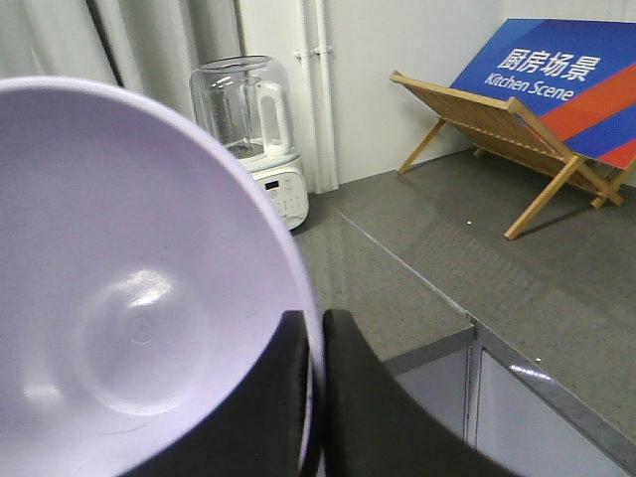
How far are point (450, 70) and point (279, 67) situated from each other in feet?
1.774

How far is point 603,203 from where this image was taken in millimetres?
1014

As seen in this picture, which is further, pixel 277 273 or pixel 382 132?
pixel 382 132

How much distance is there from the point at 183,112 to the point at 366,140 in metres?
0.465

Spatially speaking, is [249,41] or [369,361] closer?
[369,361]

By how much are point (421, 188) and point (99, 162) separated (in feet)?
3.627

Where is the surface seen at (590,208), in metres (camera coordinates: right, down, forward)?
(0.565, -0.030, 1.017)

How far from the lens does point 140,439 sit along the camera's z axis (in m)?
0.159

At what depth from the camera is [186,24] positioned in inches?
40.58

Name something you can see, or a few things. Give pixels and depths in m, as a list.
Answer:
- lavender bowl (129, 298): 0.172 m
- folding wooden rack (507, 129): 0.952 m

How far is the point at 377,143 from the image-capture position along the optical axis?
1.292m

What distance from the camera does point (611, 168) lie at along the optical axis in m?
1.016

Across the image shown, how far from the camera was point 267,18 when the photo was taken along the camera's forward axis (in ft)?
3.537

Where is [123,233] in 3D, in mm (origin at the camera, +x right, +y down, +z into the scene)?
(-64, 3, 164)

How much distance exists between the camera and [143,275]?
172 mm

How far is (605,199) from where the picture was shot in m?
1.009

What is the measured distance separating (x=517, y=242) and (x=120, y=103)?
35.87 inches

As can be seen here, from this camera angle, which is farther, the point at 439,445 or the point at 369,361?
the point at 369,361
